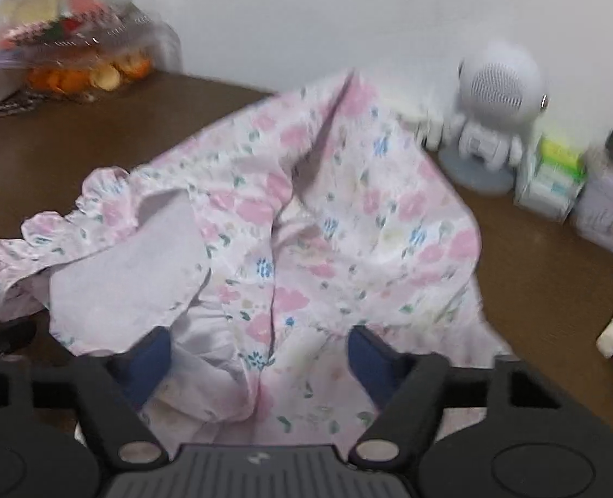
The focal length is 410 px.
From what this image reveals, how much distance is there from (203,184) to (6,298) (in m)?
0.147

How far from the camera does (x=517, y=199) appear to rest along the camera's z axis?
33.8 centimetres

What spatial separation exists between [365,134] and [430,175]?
5.1 cm

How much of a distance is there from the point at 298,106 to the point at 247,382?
173 mm

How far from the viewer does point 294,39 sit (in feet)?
1.389

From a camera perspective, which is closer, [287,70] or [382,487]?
[382,487]

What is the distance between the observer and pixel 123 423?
6.0cm

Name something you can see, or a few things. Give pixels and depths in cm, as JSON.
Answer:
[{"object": "white robot-shaped speaker", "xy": [495, 107], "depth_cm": 31.1}]

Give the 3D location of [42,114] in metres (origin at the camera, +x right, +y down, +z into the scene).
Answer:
(-0.325, -0.168, 0.405)

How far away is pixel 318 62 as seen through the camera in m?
0.429

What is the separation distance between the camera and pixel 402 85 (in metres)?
0.400

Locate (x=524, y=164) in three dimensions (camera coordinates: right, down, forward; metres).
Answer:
(0.209, -0.078, 0.338)

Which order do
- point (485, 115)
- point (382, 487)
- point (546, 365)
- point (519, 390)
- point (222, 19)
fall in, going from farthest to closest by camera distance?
1. point (222, 19)
2. point (485, 115)
3. point (546, 365)
4. point (519, 390)
5. point (382, 487)

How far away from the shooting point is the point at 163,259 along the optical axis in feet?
0.700

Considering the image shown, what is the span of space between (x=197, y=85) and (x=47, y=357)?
0.385 metres

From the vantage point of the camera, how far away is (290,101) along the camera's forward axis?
0.836ft

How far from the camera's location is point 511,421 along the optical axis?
6.2cm

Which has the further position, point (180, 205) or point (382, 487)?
point (180, 205)
